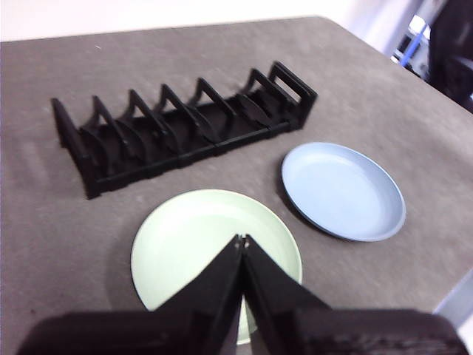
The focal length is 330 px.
> Fingertips to the black rack at column 122, row 151, what's the distance?
34.2 cm
> What is the distance that the fingertips are from the plate at column 341, row 190?
44.9 cm
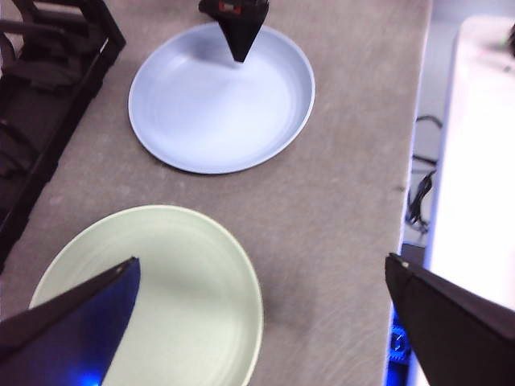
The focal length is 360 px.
> Fingertips to the plate at column 212, row 114, what's the distance?
30.2 cm
> What is the distance that the fingertips are from the black rack at column 51, row 82?
41.6 cm
